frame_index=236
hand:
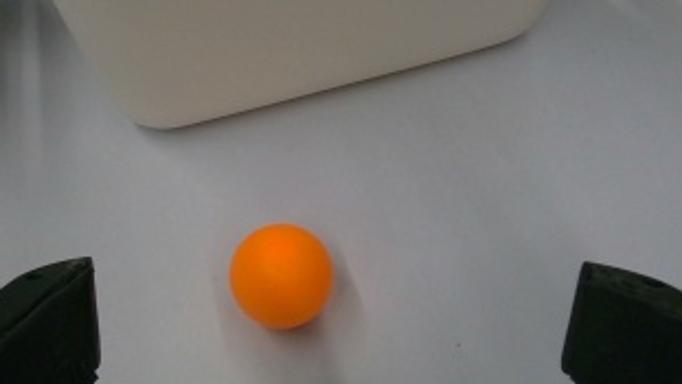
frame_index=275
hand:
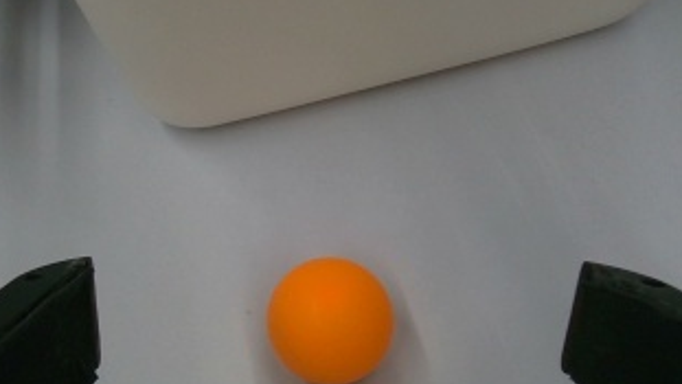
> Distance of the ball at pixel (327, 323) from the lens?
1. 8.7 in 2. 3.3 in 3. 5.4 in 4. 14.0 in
3
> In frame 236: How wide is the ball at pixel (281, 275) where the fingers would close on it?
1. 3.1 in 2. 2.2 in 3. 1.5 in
3
